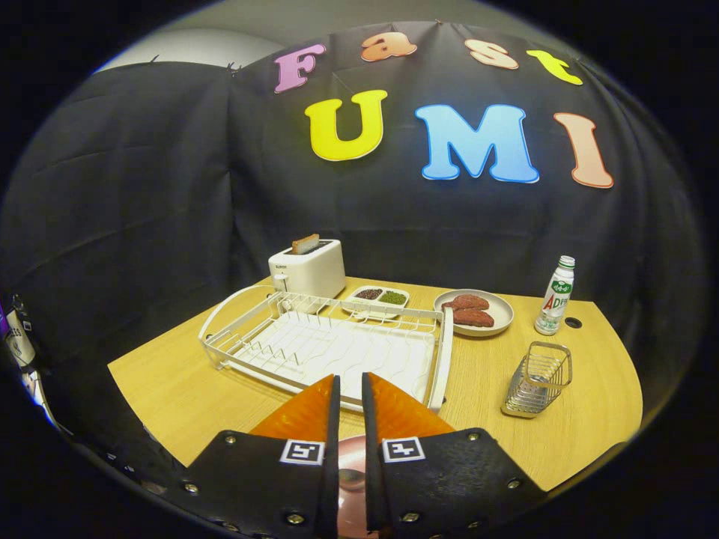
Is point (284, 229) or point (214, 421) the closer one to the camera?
point (214, 421)

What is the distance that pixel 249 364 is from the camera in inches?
12.93

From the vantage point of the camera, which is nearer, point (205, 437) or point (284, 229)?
point (205, 437)

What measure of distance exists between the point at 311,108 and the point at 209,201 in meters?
0.593

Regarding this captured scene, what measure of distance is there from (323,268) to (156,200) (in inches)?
28.91

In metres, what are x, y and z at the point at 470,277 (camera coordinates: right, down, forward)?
(0.346, 0.025, 0.710)

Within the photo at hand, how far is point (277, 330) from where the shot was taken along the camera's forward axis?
52.1 cm

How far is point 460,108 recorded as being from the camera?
0.541m

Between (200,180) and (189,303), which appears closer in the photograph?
(200,180)

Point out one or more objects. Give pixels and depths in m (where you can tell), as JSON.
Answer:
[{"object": "small two-part dish", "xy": [377, 299], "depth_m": 0.657}, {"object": "white dish rack", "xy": [323, 348], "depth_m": 0.456}, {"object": "toaster", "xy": [308, 269], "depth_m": 0.565}, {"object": "wire basket", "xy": [538, 379]}, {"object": "bottle", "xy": [555, 296], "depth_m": 0.391}, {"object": "light wooden table", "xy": [203, 389], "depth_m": 0.324}]

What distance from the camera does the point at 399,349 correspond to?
43.8cm

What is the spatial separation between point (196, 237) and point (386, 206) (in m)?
0.762

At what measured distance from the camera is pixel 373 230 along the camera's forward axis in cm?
79.6

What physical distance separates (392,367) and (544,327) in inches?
14.43

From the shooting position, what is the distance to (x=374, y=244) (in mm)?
810

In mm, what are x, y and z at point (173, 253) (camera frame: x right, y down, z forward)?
(-733, -83, 767)

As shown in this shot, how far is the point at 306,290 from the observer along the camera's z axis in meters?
0.575

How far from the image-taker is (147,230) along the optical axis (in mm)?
653
